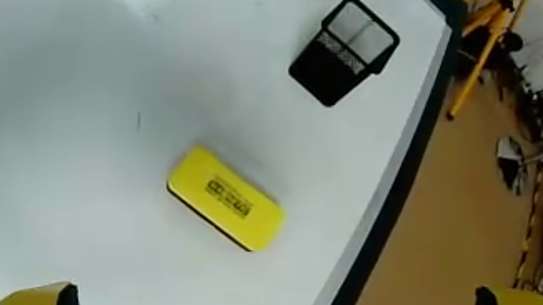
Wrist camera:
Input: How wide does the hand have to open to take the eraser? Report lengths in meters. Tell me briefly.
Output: Probably around 0.051 m.
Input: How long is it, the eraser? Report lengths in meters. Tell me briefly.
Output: 0.115 m end to end.
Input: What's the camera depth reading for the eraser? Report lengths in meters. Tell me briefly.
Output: Roughly 0.314 m.
